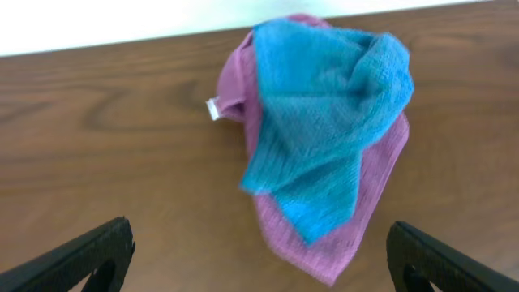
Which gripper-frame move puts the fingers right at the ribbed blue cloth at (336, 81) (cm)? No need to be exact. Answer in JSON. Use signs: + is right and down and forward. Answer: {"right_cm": 7, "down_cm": -3, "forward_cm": 16}
